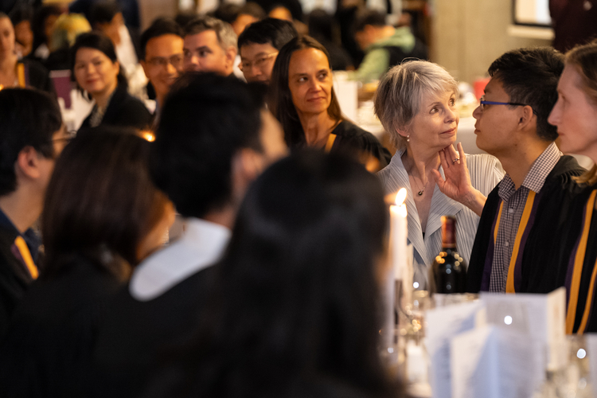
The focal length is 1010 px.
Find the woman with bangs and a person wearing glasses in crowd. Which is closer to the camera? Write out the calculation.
Woman with bangs: at (429, 158), depth ≈ 279.5 cm
Person wearing glasses in crowd: at (524, 178), depth ≈ 243.0 cm
Depths: 243.0 < 279.5
Answer: person wearing glasses in crowd
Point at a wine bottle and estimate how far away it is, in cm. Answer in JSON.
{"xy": [448, 263], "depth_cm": 204.9}
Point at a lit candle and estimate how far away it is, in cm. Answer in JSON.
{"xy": [396, 259], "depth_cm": 194.1}
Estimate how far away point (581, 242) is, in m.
2.188
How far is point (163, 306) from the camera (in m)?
1.726
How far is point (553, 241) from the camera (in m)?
2.272
